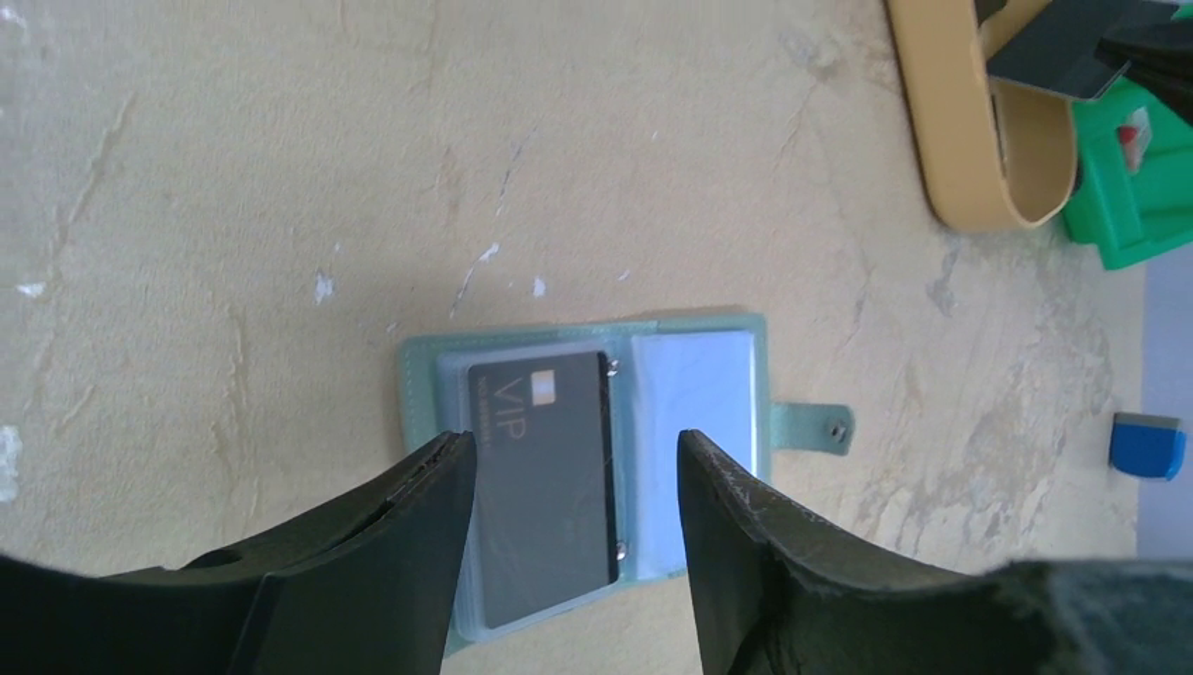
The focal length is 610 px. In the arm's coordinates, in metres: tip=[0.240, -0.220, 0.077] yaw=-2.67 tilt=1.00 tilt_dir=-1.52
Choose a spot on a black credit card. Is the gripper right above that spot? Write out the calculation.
Black credit card: pixel (536, 397)
Where the gripper would land: (491, 427)
Error right in the image ~ 0.015 m
Error up in the image ~ 0.009 m
Image right, in the arm's axes = (cos(yaw), sin(yaw)) = (cos(-2.67), sin(-2.67)) = (-0.891, -0.454)
Image up, in the arm's axes = (-sin(yaw), cos(yaw)) = (0.454, -0.891)
Move = error right * image right + error up * image up = 0.015 * (-0.891, -0.454) + 0.009 * (0.454, -0.891) = (-0.009, -0.015) m
Goal = tip + move = (0.240, -0.220) + (-0.009, -0.015) = (0.231, -0.235) m
Distance to move = sqrt((-0.009)**2 + (-0.015)**2) = 0.017 m
Lined up (within 0.02 m)? 0.017 < 0.02, so yes
